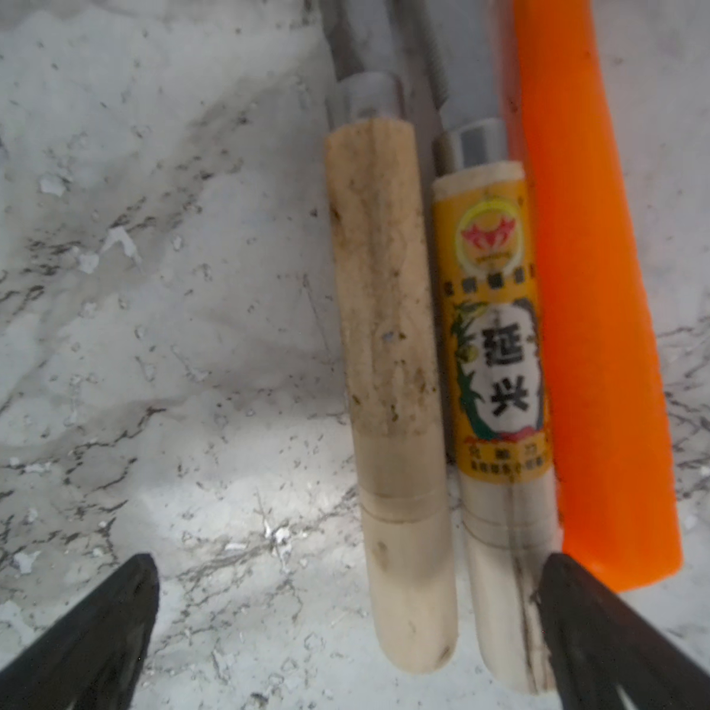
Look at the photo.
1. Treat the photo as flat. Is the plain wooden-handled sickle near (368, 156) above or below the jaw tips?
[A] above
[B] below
A
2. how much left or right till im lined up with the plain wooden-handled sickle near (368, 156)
right by 0.006 meters
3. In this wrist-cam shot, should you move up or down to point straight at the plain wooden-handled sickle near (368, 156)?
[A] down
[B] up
B
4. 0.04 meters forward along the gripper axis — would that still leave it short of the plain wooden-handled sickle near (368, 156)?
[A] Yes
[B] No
B
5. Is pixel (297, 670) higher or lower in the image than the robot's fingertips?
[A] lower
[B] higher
A
